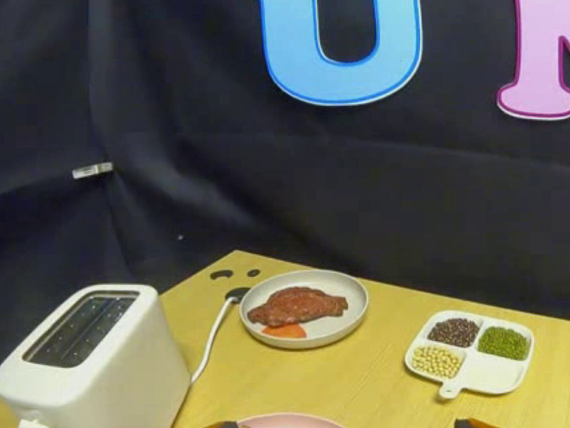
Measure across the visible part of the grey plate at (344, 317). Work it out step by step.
True span ≈ 19.6 cm
Opposite edges: (240, 314), (367, 305)
Apparent span = √((367 − 240)² + (314 − 305)²) = 127 px
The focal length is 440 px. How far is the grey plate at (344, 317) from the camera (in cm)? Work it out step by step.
Depth = focal length × true span ÷ apparent span = 440 × 19.6 ÷ 127 = 67.9 cm
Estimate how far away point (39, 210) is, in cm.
81.2
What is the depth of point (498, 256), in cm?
66.2
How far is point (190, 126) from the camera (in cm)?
85.2
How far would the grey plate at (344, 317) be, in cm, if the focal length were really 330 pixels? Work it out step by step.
Depth = focal length × true span ÷ apparent span = 330 × 19.6 ÷ 127 = 50.9 cm
